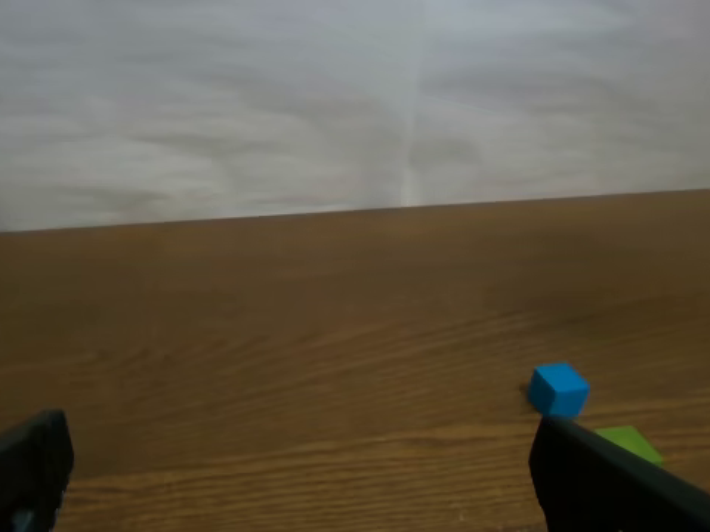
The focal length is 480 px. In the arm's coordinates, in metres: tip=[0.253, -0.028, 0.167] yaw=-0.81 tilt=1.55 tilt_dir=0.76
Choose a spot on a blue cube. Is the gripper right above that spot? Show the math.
Blue cube: pixel (558, 390)
Spot straight below the gripper: below the picture
Error right in the picture ≈ 0.167 m
Error up in the picture ≈ 0.189 m
Picture right, in the arm's axes = (cos(yaw), sin(yaw)) = (cos(-0.81), sin(-0.81)) = (0.689, -0.724)
Picture up, in the arm's axes = (-sin(yaw), cos(yaw)) = (0.724, 0.689)
Move = error right × picture right + error up × picture up = 0.167 × (0.689, -0.724) + 0.189 × (0.724, 0.689) = (0.252, 0.009) m
Target = tip + move = (0.253, -0.028) + (0.252, 0.009) = (0.505, -0.019) m
Length of the move = √(0.252² + 0.009²) = 0.252 m
Lined up (within 0.02 m)? 0.252 ≥ 0.02, so no
